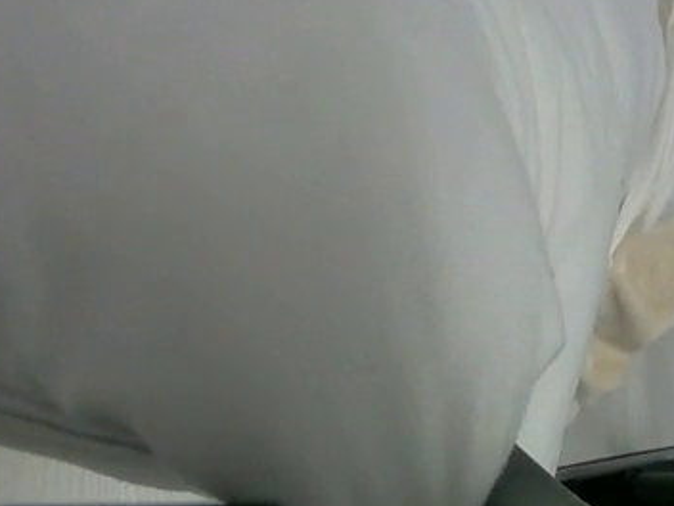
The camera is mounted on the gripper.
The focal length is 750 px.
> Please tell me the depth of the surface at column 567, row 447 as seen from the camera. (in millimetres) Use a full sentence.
The distance from the camera to the surface at column 567, row 447 is 650 millimetres.
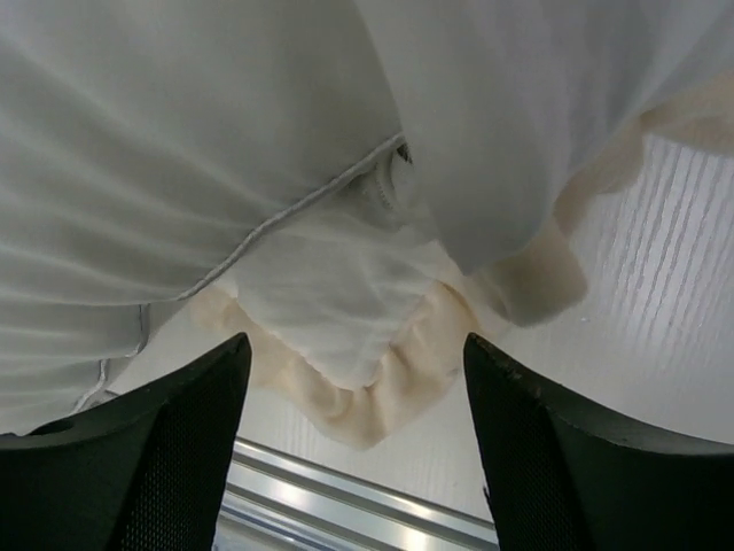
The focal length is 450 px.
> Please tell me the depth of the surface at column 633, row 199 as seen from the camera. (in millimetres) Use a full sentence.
The distance from the camera to the surface at column 633, row 199 is 186 millimetres.
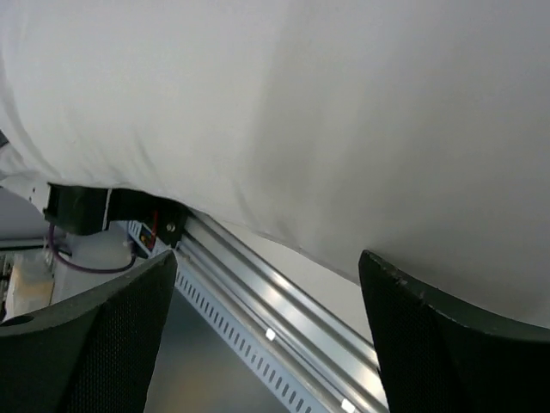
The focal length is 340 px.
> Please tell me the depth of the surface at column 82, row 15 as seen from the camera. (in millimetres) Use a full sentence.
The distance from the camera to the surface at column 82, row 15 is 212 millimetres.
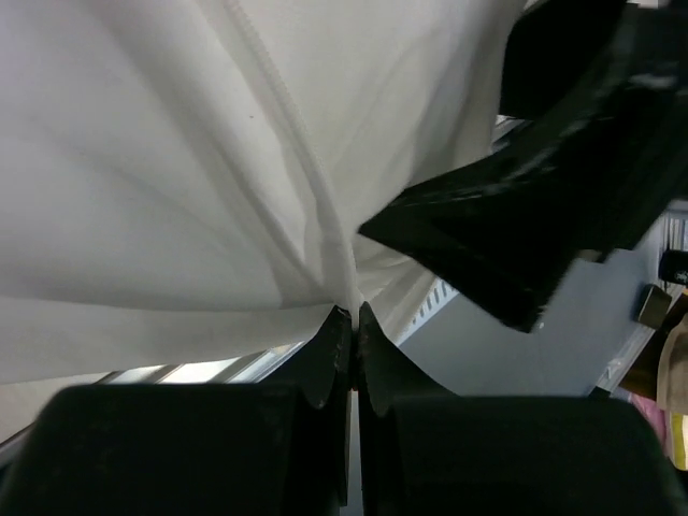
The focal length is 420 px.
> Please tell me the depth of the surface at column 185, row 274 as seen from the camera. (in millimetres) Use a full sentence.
The distance from the camera to the surface at column 185, row 274 is 204 millimetres.
